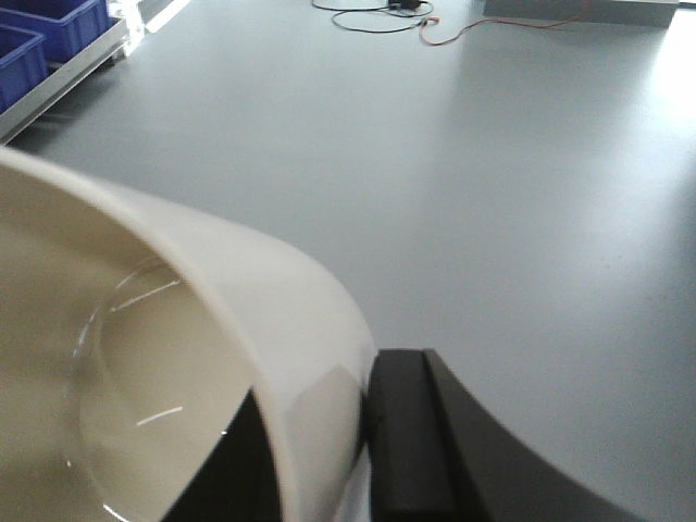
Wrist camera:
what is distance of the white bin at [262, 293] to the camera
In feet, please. 0.3 feet
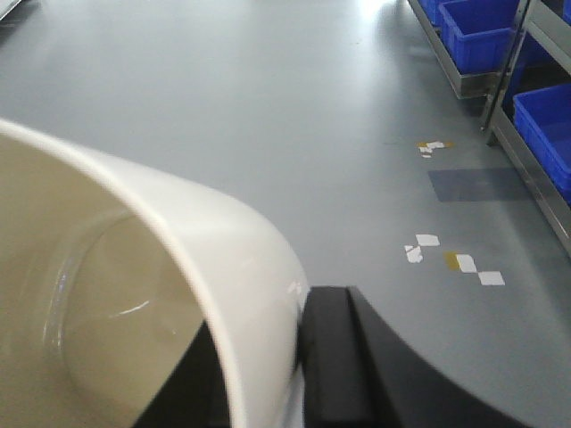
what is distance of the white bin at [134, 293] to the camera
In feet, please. 0.6 feet
